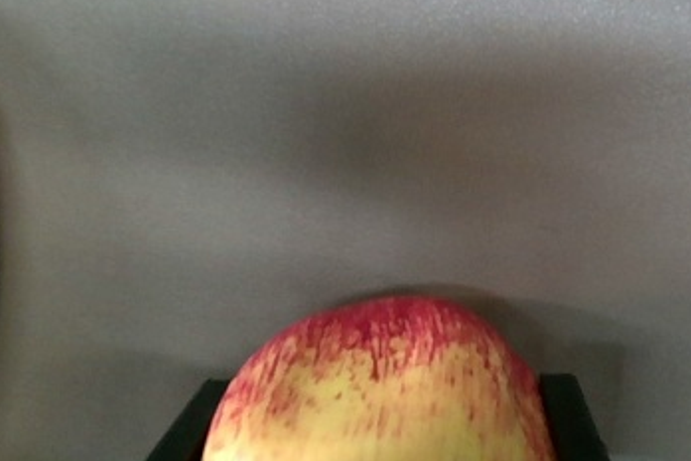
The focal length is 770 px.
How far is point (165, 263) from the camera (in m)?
0.173
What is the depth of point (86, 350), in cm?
17.7
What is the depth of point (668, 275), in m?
0.165
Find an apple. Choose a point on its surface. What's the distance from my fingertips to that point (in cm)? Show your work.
Where the fingertips would meet: at (390, 412), depth: about 16.4 cm
Apple: at (382, 460), depth: about 11.8 cm
Forward = object depth - fingertip depth = 11.8 - 16.4 = -4.6 cm
Right of the fingertips: about 0.2 cm
Down from the fingertips: about -1.0 cm
Straight-line distance = sqrt(forward^2 + right^2 + down^2) = sqrt((-4.6)^2 + 0.2^2 + (-1.0)^2) = 4.7 cm
